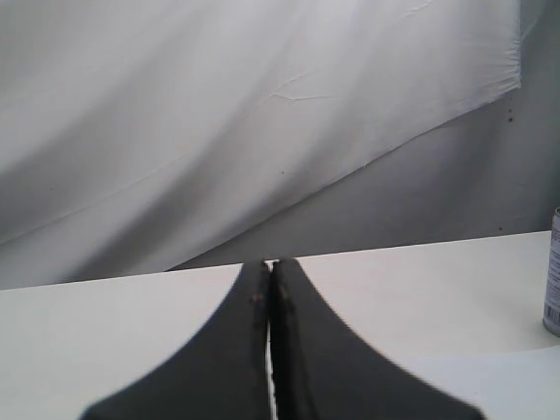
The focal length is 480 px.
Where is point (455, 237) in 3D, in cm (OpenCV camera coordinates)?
(39.9, 6.1, 111.9)

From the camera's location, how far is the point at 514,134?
3.459ft

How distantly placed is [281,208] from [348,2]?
40.4 cm

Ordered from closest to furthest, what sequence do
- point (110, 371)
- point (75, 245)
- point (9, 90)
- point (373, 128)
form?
point (110, 371), point (9, 90), point (75, 245), point (373, 128)

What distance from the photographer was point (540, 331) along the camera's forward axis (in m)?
0.540

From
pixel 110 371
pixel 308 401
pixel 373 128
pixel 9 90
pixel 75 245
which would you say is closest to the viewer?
pixel 308 401

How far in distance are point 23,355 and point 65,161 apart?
37.1 centimetres

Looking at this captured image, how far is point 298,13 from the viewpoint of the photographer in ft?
2.712

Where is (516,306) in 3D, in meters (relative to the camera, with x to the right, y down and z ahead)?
(0.278, 0.114, 0.589)

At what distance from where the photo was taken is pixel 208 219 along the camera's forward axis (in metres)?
0.930

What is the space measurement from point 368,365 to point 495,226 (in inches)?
45.53

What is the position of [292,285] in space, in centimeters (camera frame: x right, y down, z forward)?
(0.3, 1.6, 10.3)

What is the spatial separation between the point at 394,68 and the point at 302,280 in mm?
934

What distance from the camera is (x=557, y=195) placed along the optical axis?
1120 millimetres

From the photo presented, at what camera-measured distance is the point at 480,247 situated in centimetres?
75.4

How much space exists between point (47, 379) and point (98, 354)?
5.5 centimetres

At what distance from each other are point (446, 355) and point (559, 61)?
807 millimetres

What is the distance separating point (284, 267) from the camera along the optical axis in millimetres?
114

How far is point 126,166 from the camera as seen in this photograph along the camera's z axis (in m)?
0.842

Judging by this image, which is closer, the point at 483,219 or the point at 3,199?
the point at 3,199

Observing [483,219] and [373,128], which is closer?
[373,128]

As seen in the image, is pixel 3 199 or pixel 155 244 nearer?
pixel 3 199

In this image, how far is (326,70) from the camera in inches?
34.89
